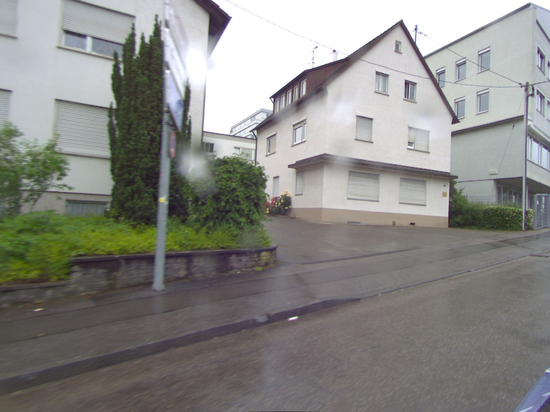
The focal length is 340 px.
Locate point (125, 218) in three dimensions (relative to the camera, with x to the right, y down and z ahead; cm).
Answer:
(-330, 27, 764)

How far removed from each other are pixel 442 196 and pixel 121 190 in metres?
19.6

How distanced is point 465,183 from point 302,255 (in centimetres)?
2381

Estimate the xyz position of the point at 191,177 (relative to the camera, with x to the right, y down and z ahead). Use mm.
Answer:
(-1781, -587, 7320)

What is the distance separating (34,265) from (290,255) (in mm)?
5188

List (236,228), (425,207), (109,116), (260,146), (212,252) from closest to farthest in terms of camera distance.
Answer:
(212,252), (236,228), (109,116), (425,207), (260,146)

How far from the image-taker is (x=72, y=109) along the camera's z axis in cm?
951

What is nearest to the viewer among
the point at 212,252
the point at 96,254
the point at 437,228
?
the point at 96,254

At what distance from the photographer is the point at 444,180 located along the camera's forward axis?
2128cm

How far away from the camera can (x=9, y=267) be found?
4724 mm

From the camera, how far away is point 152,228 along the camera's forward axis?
7.14m

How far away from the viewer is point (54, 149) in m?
7.73

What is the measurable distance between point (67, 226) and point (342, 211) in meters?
14.0

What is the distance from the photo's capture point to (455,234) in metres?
14.6

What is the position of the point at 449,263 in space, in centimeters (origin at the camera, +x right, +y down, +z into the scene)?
(440, 140, 852)

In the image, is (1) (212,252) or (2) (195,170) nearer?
(1) (212,252)

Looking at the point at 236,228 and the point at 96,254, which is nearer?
the point at 96,254

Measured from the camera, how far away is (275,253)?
8.24 m

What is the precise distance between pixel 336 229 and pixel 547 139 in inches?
952

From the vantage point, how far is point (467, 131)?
1065 inches

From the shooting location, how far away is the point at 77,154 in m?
9.51

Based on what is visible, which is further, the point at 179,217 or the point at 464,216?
the point at 464,216

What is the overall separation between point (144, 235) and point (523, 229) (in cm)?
2130
